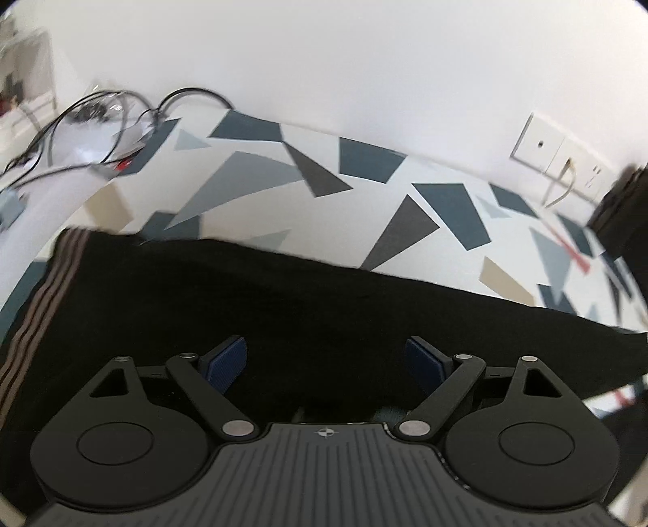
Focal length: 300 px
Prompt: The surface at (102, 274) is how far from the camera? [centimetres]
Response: 19.7

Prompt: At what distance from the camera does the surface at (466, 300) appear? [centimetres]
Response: 26.3

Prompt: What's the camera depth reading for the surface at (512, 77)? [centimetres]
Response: 32.7

